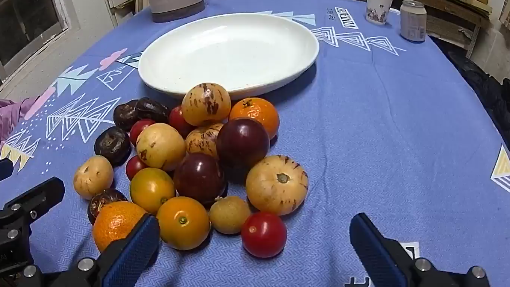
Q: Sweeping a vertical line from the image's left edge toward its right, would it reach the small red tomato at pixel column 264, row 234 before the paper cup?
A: yes
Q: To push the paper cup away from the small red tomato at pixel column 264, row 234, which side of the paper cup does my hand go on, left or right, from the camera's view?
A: left
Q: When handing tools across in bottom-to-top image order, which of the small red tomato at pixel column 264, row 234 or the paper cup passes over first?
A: the small red tomato
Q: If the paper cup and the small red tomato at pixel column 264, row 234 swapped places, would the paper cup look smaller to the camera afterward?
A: no
